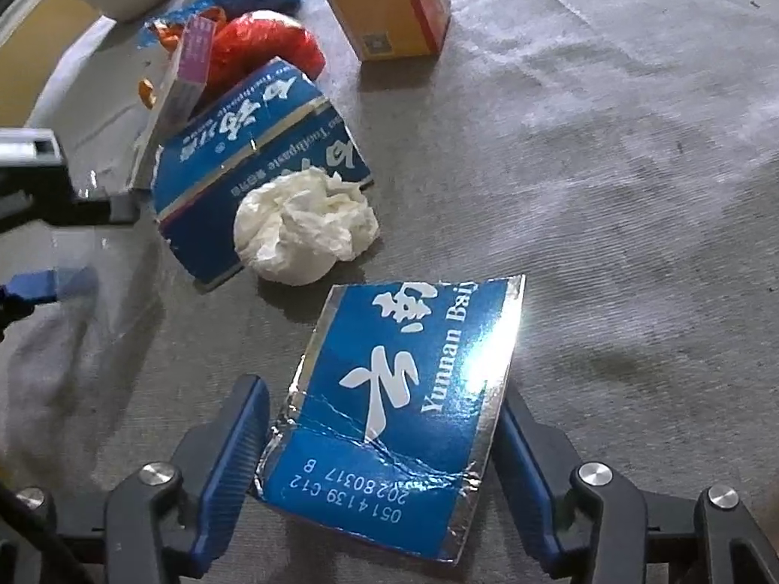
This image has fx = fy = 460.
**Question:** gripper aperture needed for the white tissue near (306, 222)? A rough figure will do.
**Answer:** 5 centimeters

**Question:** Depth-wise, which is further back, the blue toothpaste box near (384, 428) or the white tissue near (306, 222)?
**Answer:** the white tissue

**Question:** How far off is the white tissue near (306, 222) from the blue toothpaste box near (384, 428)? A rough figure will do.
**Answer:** 7 centimeters

